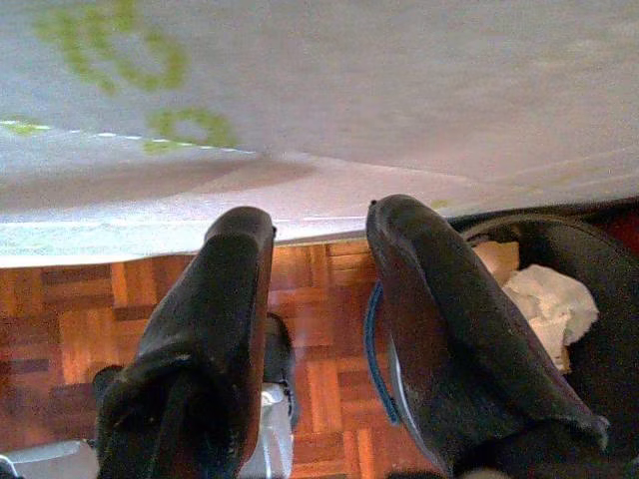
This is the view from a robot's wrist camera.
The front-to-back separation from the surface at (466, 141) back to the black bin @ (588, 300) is 0.365 m.
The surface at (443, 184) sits 0.187 m from the camera.
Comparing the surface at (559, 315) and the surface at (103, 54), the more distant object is the surface at (559, 315).
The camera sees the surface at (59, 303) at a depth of 0.685 m.
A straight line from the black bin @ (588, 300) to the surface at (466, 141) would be 0.472 m long.
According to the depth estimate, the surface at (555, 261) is 0.500 m from the camera.
